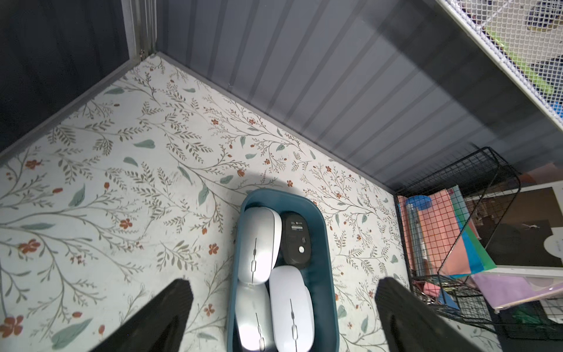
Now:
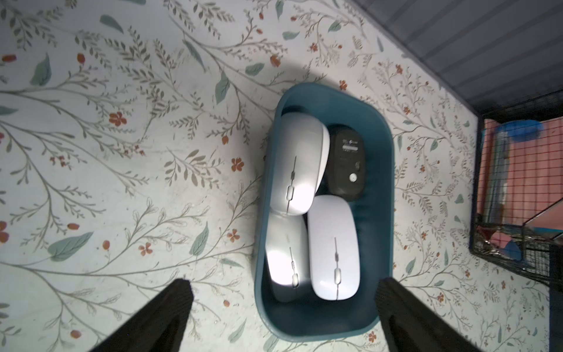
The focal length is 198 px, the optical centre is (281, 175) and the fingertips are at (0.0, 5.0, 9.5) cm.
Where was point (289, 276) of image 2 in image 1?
[257, 341]
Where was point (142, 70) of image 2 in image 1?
[148, 188]
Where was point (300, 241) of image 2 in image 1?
[264, 308]
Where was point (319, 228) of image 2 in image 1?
[278, 294]
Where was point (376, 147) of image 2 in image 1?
[315, 225]
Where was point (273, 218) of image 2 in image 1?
[241, 289]
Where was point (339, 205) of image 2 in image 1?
[293, 272]
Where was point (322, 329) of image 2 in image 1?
out of view
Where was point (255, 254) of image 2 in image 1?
[227, 323]
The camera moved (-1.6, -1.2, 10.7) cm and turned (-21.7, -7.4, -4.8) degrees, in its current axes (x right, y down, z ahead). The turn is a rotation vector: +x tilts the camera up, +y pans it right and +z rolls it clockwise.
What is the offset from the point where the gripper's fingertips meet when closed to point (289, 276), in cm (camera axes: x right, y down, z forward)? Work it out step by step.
Match in image 1: (257, 341)
Lens distortion: small, but non-square pixels can throw off triangulation
Depth by eye ≈ 22.7 cm
Right of the camera ≈ 1.0 cm
Down from the camera ≈ 10.8 cm
From the fingertips = (right, down, depth) − fingertips = (1.0, 10.8, 22.7) − (0.0, 5.0, 9.5) = (1.0, 5.8, 13.2) cm
Would the fingertips close on that exact spot? no
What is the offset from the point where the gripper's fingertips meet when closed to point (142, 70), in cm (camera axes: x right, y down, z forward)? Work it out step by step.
Match in image 1: (148, 188)
Lens distortion: small
Corrected for the turn = (148, 188) rotated by (21.7, 7.4, 4.8) degrees = (179, 103)
Shift in x = 179 − 142 = 37 px
Pixels from centre = 179 − 281 = -102 px
Depth = (focal length × move right − pixels from centre × move ahead) ÷ shift = (198 × (-1.6) − (-102) × 10.7) ÷ 37 = (-316.8 − (-1091.4)) ÷ 37 = 774.6 ÷ 37 = 20.9 cm
Right of the camera ≈ -14.7 cm
Down from the camera ≈ -10.4 cm
From the fingertips = (right, down, depth) − fingertips = (-14.7, -10.4, 20.9) − (0.0, 5.0, 9.5) = (-14.7, -15.4, 11.4) cm
Would the fingertips close on that exact spot? no
